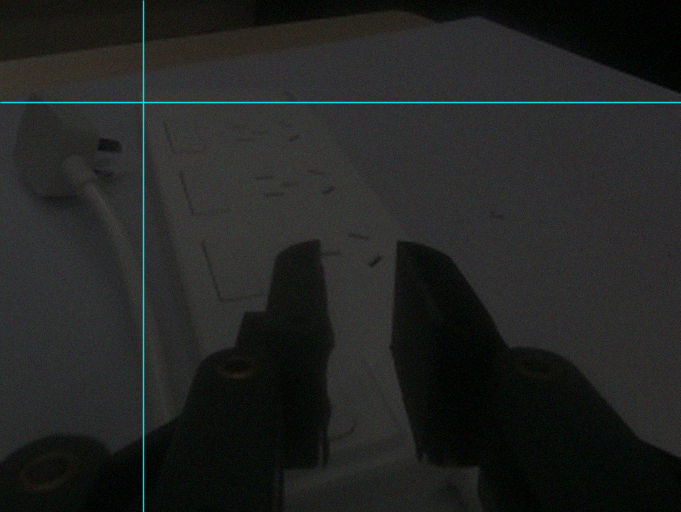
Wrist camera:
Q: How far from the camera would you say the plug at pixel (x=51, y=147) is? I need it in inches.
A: 8.0 inches.
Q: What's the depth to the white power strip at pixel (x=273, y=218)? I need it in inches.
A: 7.6 inches.
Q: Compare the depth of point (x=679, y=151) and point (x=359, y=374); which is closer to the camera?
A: Point (x=359, y=374).
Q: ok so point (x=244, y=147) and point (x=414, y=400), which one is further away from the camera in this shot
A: Point (x=244, y=147).
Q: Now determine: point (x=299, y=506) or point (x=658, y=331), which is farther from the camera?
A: Point (x=658, y=331).
